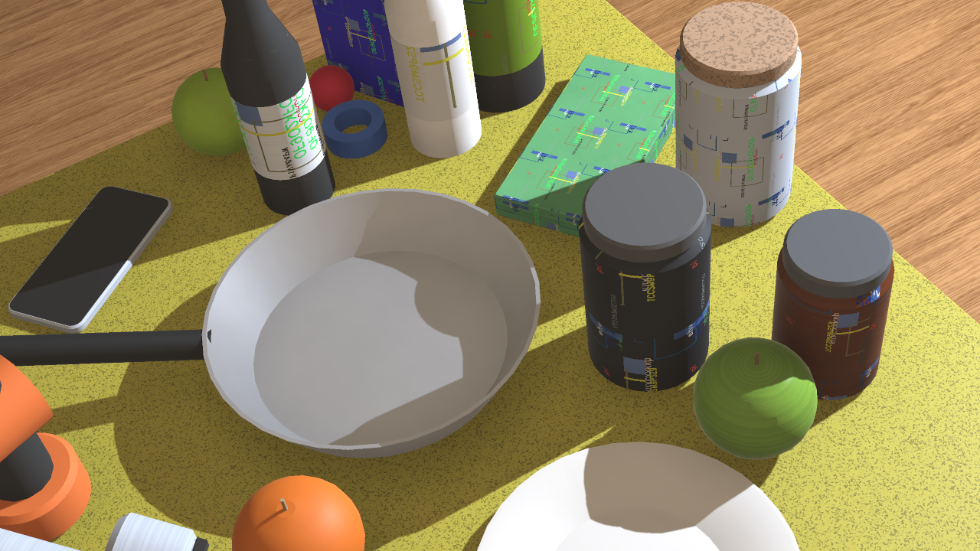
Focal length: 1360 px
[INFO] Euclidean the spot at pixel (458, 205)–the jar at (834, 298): 30 centimetres
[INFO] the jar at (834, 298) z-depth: 84 centimetres
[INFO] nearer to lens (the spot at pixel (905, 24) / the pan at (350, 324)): the pan at (350, 324)
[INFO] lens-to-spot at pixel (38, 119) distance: 217 centimetres
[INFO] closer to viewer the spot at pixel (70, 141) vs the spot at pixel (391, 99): the spot at pixel (391, 99)
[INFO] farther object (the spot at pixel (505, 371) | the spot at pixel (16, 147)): the spot at pixel (16, 147)
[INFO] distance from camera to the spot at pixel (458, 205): 102 centimetres
